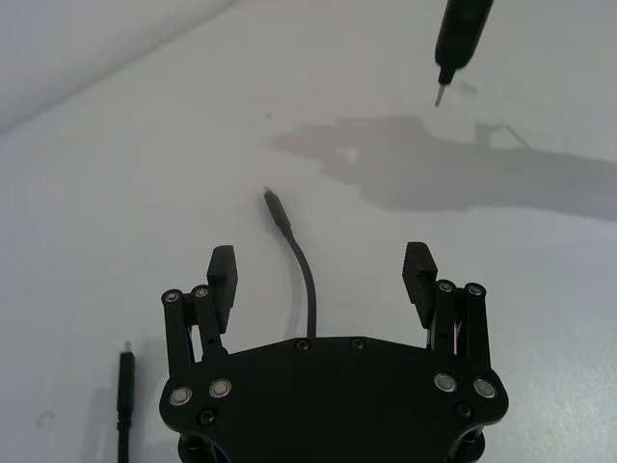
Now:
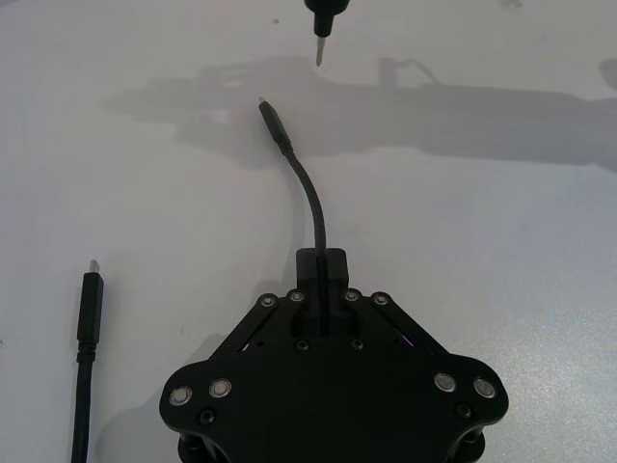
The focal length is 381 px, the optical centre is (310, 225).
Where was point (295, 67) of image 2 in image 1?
[291, 156]
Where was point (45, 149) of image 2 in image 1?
[84, 242]
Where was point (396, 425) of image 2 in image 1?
on the gripper
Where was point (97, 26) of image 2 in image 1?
[123, 127]
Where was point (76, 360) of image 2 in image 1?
[116, 429]
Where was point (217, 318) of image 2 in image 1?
hidden
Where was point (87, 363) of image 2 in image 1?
[124, 430]
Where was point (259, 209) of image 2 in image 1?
[265, 288]
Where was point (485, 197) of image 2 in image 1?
[457, 268]
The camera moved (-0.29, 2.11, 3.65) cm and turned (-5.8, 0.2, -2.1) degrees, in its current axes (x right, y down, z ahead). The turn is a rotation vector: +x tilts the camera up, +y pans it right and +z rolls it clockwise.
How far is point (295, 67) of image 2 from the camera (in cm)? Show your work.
Same point in image 1: (291, 156)
Lens distortion: small
Corrected for the turn = (291, 156) rotated by (5.8, -0.2, 2.1) degrees = (293, 115)
Parallax in y = 115 - 67 = 48 px
Pixels from centre = 115 - 225 = -110 px
Depth = (focal length * move down - pixels from centre * move ahead) / parallax = (381 * 2.11 - (-110) * 3.65) / 48 = (803.91 - (-401.5)) / 48 = 1205.41 / 48 = 25.1 cm
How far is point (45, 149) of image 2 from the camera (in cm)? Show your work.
Same point in image 1: (84, 242)
Lens distortion: small
Corrected for the turn = (84, 242) rotated by (5.8, -0.2, 2.1) degrees = (82, 195)
Parallax in y = 195 - 149 = 46 px
Pixels from centre = 195 - 225 = -30 px
Depth = (focal length * move down - pixels from centre * move ahead) / parallax = (381 * 2.11 - (-30) * 3.65) / 46 = (803.91 - (-109.5)) / 46 = 913.41 / 46 = 19.9 cm
